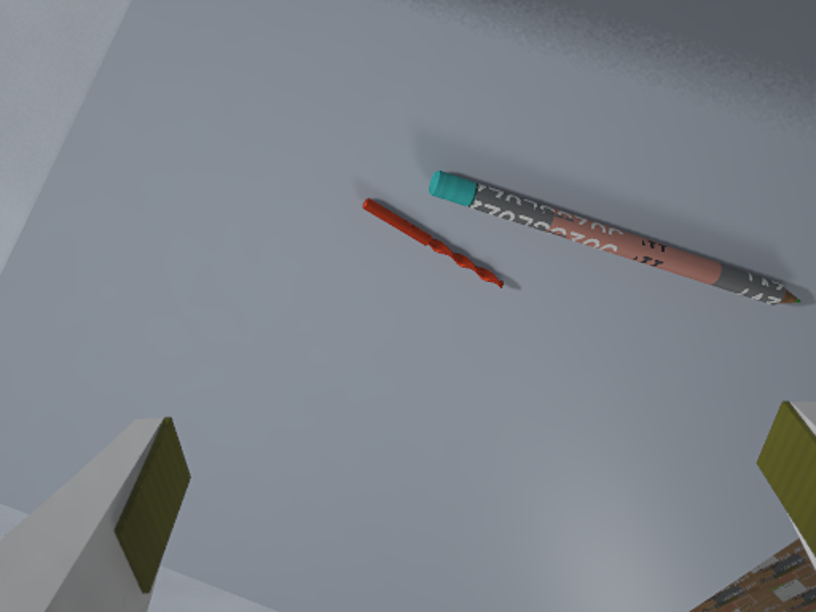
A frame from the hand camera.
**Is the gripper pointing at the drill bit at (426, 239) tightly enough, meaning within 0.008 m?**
no

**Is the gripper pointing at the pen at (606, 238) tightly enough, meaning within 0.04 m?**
no

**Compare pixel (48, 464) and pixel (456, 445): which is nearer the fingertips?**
pixel (456, 445)

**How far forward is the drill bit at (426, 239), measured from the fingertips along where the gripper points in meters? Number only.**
0.107

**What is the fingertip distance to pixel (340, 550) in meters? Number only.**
0.204

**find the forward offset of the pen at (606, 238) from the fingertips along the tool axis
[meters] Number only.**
0.105

